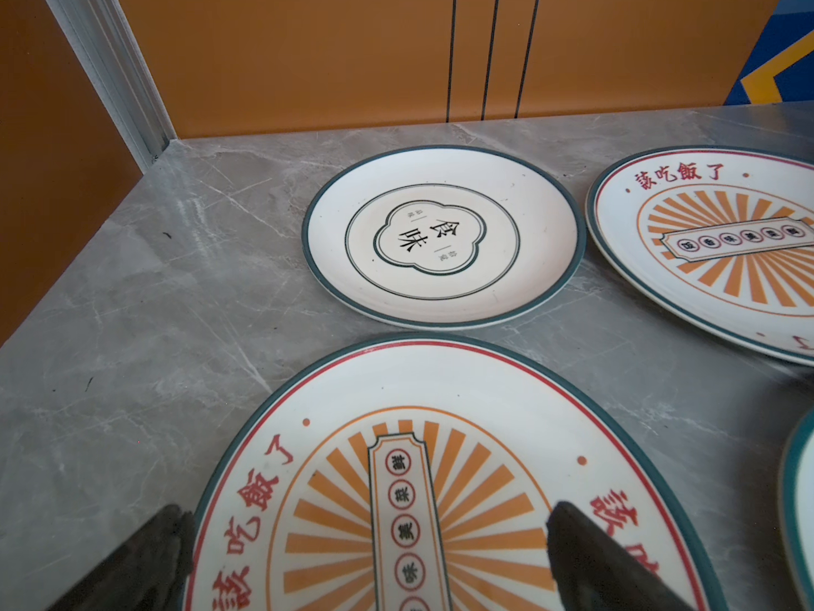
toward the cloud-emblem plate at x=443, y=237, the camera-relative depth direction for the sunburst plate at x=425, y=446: farther
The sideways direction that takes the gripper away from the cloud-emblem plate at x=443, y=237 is left.
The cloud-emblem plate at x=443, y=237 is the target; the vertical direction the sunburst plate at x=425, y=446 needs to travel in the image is up.
